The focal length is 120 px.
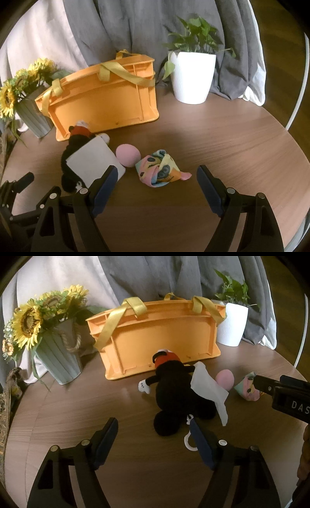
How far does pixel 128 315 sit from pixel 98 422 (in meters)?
0.183

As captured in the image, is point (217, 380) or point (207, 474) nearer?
point (207, 474)

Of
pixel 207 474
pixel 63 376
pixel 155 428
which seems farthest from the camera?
pixel 63 376

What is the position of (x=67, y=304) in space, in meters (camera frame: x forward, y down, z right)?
(0.161, -0.184, -0.190)

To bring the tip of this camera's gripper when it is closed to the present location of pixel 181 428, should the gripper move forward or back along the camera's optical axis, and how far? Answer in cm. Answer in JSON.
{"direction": "forward", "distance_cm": 2.7}

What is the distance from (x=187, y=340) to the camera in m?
0.234

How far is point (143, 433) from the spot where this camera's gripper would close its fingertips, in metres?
0.043

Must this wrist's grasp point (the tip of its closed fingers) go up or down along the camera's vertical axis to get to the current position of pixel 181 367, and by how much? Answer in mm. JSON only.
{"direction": "up", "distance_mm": 64}

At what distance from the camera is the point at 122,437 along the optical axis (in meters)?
0.157

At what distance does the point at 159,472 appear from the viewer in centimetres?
11.6

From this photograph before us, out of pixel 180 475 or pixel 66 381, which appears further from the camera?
pixel 66 381

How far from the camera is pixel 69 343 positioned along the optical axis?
0.227 m

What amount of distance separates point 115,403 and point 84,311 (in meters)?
0.285

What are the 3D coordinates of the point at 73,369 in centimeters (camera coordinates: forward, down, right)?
(27.4, -5.1, -22.1)

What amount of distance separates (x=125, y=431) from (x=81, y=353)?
0.390 metres

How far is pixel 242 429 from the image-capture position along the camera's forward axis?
0.136 m

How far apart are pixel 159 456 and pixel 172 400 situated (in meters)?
0.073

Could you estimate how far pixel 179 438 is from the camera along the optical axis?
0.147 meters

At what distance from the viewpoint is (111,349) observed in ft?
0.675

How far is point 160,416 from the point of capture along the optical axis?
153 mm

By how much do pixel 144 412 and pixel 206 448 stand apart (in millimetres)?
124

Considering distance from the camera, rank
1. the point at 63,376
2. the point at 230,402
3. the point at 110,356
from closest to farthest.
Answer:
the point at 230,402 < the point at 110,356 < the point at 63,376

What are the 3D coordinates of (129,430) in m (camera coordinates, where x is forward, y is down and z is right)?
(0.164, 0.063, -0.035)

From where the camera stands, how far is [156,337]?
21.4 centimetres

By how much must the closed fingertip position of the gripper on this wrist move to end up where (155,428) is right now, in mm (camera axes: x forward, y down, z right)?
(22, 19, 3)

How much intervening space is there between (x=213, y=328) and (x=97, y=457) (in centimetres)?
29.2
